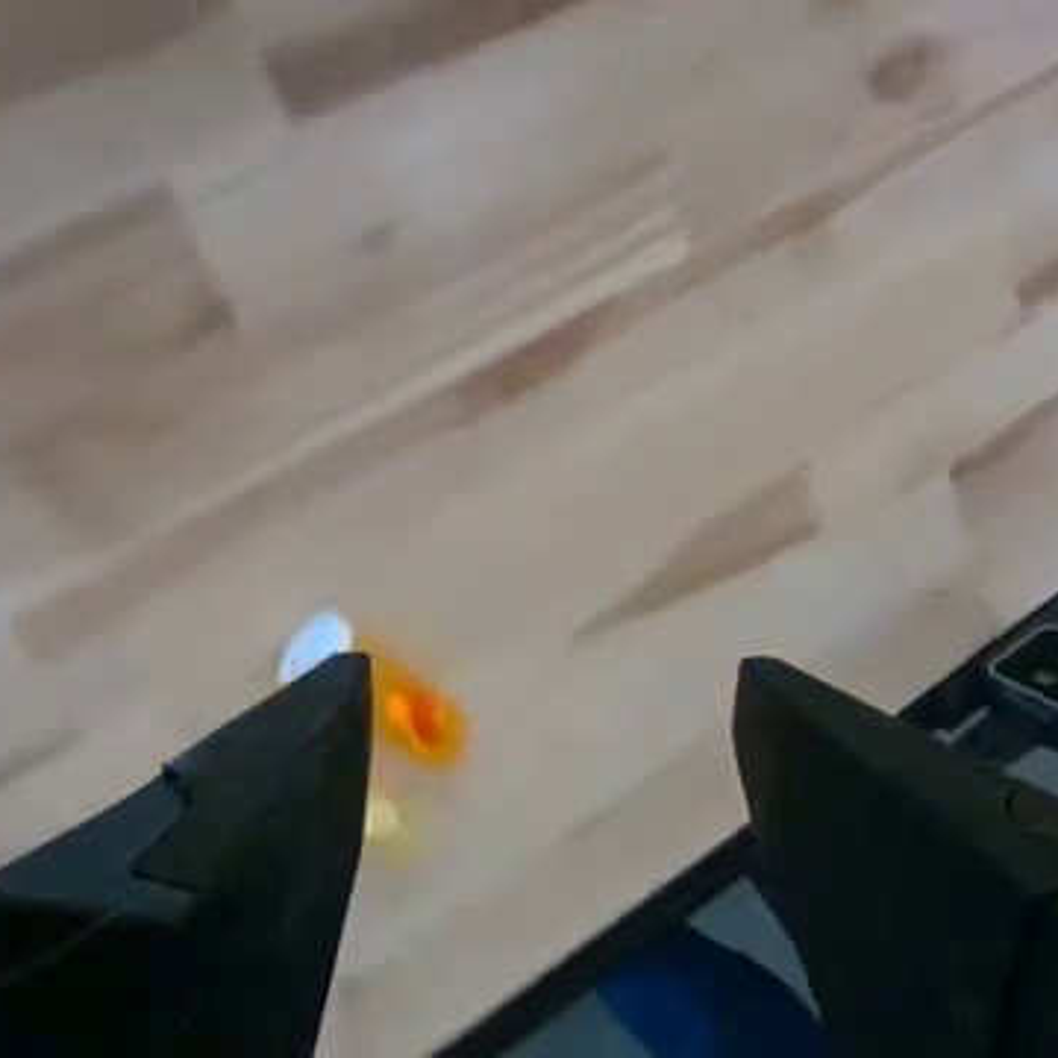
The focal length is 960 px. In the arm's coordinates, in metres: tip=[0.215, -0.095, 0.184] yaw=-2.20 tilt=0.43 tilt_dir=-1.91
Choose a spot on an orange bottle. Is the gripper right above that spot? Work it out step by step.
Orange bottle: at (395, 709)
Spot straight below the gripper: (240, 456)
Gap right in the image: about 0.046 m
Gap up in the image: about -0.090 m
Image right, in the arm's axes = (cos(yaw), sin(yaw)) = (cos(-2.20), sin(-2.20)) = (-0.589, -0.808)
Image up, in the arm's axes = (-sin(yaw), cos(yaw)) = (0.808, -0.589)
Move = gap right * image right + gap up * image up = 0.046 * (-0.589, -0.808) + (-0.090) * (0.808, -0.589) = (-0.100, 0.016) m
New position = tip + move = (0.215, -0.095) + (-0.100, 0.016) = (0.115, -0.079) m
Length of the move = sqrt((-0.100)^2 + 0.016^2) = 0.101 m
Lined up (within 0.02 m)? 0.101 >= 0.02, so no
